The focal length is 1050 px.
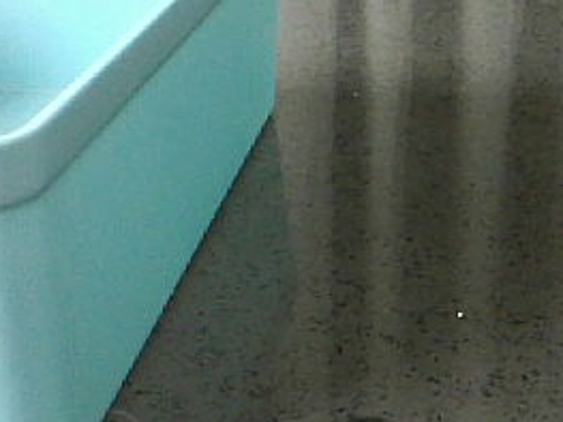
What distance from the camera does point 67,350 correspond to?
267mm

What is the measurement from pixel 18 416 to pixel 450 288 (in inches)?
6.27

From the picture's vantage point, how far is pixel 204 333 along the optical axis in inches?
13.46

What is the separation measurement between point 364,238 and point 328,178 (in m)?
0.058

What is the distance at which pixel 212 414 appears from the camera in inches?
11.91

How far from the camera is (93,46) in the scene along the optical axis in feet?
1.776

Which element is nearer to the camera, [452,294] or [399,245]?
[452,294]

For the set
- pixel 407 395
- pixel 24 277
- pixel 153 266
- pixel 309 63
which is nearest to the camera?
pixel 24 277

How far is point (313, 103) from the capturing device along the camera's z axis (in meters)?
0.532

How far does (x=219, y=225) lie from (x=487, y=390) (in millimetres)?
144

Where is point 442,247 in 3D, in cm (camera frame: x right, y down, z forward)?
(6.0, 1.4, 38.7)

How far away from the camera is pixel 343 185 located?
0.443 metres

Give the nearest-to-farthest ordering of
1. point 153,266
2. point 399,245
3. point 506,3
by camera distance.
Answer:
point 153,266, point 399,245, point 506,3

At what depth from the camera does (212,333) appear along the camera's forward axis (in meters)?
0.342

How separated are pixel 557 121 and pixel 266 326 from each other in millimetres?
221

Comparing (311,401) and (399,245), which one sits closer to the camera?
(311,401)

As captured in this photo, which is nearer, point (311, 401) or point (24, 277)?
point (24, 277)

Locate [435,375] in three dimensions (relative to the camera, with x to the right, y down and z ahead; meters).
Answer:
(0.046, 0.050, 0.314)

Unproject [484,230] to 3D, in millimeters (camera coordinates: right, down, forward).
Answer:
(78, 7, 398)

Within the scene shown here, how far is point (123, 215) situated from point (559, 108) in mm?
287

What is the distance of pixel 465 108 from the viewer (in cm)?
52.1

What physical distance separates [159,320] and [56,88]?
239 millimetres

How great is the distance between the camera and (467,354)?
0.323 metres
